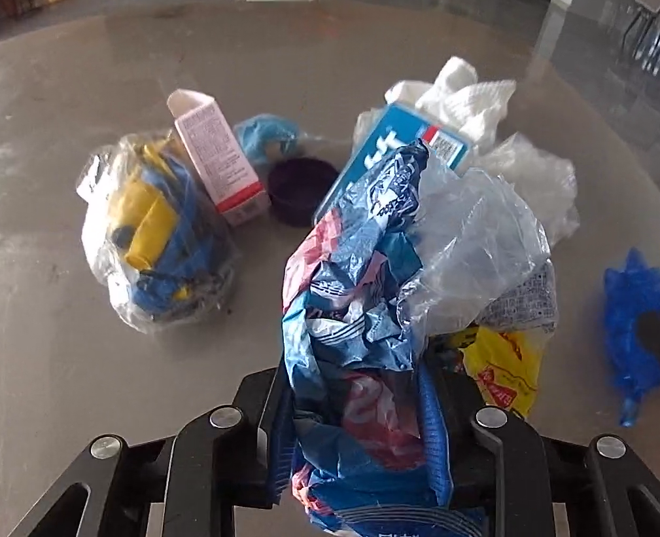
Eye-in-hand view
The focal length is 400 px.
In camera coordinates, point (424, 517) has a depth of 3 inches.
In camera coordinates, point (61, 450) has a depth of 6 inches.
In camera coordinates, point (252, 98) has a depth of 14 inches.
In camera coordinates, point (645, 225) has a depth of 12 inches.
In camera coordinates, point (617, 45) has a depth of 93 inches.
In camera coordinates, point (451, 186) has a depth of 4 inches.
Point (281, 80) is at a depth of 15 inches.
